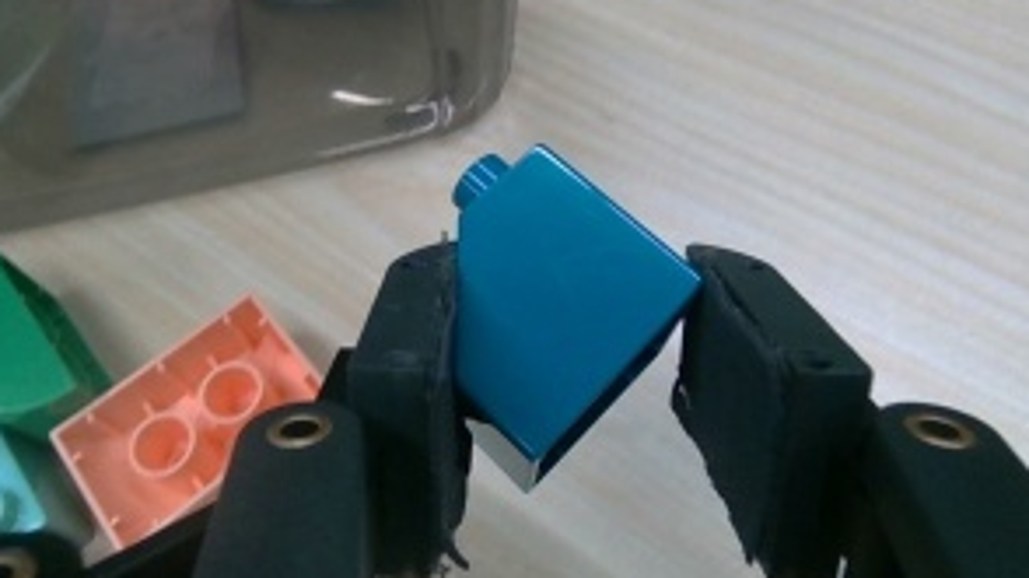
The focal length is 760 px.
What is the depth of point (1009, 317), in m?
0.183
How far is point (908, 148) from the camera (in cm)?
20.9
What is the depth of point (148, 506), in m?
0.146
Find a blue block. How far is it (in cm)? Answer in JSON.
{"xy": [575, 285], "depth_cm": 9.2}
